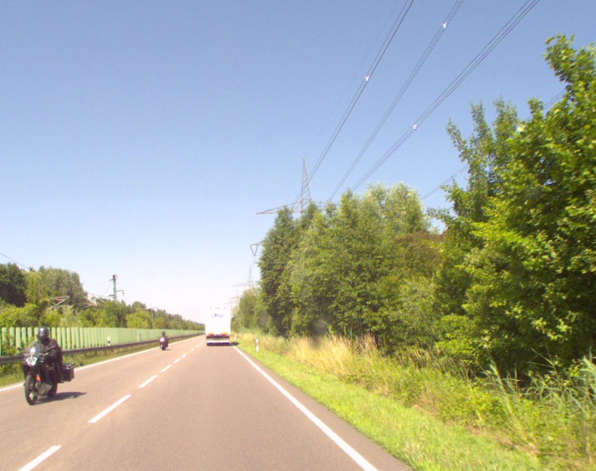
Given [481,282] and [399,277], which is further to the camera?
[399,277]

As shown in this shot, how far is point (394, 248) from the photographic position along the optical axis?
27.4m

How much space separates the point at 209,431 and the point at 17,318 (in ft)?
86.1

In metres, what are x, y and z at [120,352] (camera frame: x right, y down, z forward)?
(-12.50, 8.02, 36.30)

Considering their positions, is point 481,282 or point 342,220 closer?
point 481,282

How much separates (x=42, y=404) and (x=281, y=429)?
19.7 feet

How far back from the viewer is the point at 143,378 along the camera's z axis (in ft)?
56.8

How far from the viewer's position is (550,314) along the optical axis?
1113cm

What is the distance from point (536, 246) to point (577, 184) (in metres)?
1.25

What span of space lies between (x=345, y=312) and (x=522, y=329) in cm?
2016

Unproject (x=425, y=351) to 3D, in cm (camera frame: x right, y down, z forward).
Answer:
(421, 396, 1917)

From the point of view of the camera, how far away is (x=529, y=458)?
5885mm

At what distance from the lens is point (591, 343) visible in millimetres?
11046

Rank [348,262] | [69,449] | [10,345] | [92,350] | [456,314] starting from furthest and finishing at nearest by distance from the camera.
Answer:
[92,350], [348,262], [10,345], [456,314], [69,449]

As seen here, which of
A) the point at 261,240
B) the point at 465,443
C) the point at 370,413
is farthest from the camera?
the point at 261,240

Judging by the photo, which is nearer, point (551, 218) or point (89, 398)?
point (551, 218)

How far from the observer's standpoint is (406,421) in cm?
847

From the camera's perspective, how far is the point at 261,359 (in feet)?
90.0

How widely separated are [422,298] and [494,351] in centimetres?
442

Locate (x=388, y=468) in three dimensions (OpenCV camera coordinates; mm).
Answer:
(979, 2527, 5928)

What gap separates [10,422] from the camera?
850cm

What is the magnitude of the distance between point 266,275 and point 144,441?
3877 centimetres

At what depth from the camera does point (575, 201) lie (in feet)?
33.6
